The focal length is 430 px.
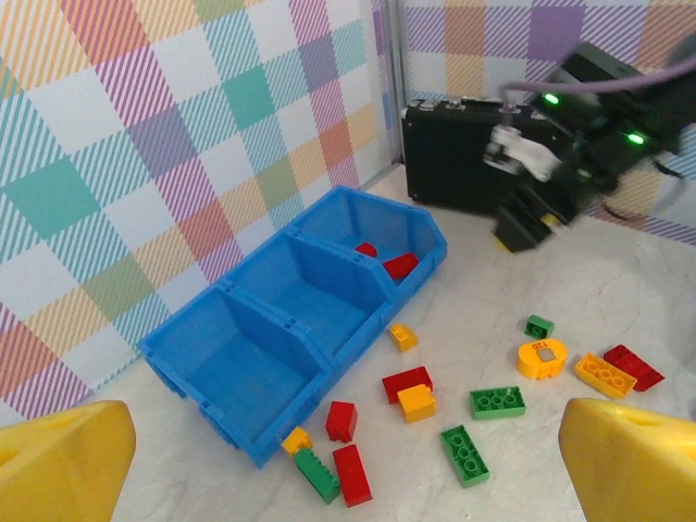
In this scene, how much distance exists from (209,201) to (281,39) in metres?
0.315

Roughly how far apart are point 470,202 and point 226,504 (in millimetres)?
661

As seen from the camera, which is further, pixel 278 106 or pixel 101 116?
pixel 278 106

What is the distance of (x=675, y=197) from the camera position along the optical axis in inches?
29.53

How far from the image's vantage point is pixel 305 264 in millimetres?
760

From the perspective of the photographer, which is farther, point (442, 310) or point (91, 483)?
point (442, 310)

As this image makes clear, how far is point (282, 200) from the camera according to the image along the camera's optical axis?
2.903 ft

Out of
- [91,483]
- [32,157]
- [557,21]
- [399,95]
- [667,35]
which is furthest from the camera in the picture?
[399,95]

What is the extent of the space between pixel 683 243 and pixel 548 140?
296mm

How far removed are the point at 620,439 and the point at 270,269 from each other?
70.0cm

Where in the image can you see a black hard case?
(479,152)

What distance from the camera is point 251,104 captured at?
757 mm

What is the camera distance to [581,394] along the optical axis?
55.2 cm

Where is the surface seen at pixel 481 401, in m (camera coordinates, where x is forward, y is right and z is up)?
(0.553, 0.181, -0.181)

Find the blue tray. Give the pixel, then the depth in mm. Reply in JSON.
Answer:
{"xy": [294, 326], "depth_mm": 578}

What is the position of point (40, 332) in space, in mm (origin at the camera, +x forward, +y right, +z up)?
(630, -449, -104)

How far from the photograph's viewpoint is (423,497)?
0.495m

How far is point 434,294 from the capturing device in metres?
0.729

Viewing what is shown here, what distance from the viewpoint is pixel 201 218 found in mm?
763
